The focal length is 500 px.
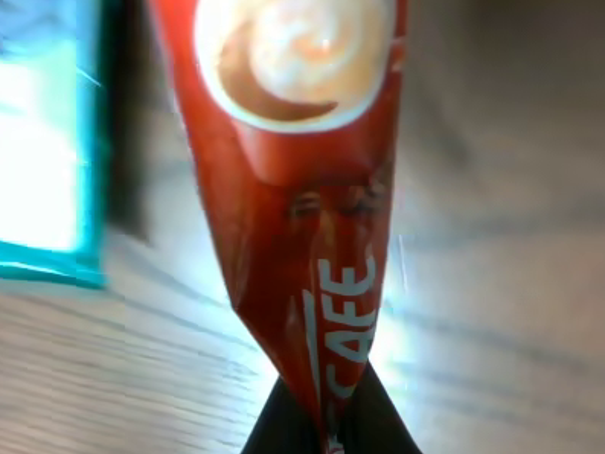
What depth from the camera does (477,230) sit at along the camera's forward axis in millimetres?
175

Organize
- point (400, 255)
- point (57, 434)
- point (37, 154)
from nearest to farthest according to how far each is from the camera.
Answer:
point (37, 154), point (400, 255), point (57, 434)

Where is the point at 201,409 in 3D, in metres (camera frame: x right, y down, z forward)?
(-0.044, 0.081, 0.222)

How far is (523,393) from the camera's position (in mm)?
190

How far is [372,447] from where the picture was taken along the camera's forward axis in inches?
2.45

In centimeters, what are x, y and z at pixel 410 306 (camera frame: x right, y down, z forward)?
(4.1, 3.0, 18.8)

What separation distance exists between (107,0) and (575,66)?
15.2 centimetres

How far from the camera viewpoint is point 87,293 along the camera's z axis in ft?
0.70

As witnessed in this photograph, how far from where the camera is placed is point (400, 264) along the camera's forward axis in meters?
0.18

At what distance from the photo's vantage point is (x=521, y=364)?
0.19 m

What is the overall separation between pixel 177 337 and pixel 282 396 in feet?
0.48

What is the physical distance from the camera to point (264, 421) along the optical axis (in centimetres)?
7.0

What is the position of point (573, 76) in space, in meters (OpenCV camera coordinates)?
(0.087, -0.048, 0.154)

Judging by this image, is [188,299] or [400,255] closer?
[400,255]

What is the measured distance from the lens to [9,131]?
15.4 centimetres

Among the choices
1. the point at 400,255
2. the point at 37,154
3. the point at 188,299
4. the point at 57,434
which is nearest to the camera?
the point at 37,154

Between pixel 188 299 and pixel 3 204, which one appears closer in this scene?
pixel 3 204

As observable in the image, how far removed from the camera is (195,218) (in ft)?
0.64

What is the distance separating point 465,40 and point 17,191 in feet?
0.50

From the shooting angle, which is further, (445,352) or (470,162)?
(445,352)

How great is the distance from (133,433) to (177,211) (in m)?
0.11

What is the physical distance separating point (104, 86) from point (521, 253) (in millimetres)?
156
